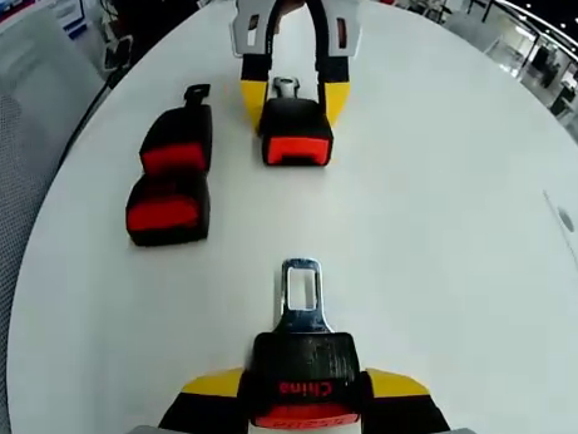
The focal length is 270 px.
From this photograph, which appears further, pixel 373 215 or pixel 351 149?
pixel 351 149

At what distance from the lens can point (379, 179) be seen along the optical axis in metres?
0.212

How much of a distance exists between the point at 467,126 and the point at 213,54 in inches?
15.36

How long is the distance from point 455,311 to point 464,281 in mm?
27

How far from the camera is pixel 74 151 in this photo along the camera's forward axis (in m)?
0.219

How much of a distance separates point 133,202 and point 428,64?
1.878 ft

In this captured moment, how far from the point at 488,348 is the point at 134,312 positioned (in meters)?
0.242

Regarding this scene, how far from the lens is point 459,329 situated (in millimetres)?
143

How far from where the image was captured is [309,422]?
0.093 m

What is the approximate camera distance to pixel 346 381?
101 millimetres

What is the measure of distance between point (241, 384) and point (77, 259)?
159 millimetres

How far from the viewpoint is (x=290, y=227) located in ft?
0.586

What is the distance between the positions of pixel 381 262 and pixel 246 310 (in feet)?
0.305

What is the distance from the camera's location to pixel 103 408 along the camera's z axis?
0.322ft

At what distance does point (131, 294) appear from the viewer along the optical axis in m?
0.143

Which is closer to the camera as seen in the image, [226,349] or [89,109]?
[226,349]

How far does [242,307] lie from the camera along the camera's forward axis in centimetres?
14.5

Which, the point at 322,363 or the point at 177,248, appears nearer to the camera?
the point at 322,363

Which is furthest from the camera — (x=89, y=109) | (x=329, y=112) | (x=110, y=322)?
(x=89, y=109)

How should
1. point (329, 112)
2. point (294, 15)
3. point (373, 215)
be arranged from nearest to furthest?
point (373, 215) → point (329, 112) → point (294, 15)

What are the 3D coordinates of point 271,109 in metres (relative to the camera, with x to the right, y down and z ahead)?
(-0.015, -0.089, 0.208)

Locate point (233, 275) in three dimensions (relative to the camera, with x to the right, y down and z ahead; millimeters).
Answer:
(-34, 35, 157)

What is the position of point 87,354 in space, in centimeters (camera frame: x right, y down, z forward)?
(-12.9, 8.2, 11.5)
